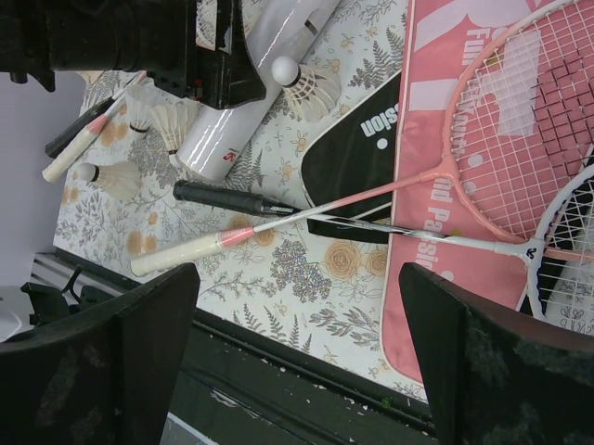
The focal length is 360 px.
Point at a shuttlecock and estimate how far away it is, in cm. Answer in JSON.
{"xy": [312, 88], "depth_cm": 37.9}
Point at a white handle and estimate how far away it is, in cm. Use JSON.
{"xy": [190, 250], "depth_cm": 44.0}
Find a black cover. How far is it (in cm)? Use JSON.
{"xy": [349, 161], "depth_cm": 37.1}
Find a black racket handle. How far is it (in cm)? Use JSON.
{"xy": [60, 143], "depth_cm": 68.5}
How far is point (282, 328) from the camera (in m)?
0.411
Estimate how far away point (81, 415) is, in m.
0.072
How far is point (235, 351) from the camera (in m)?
0.442
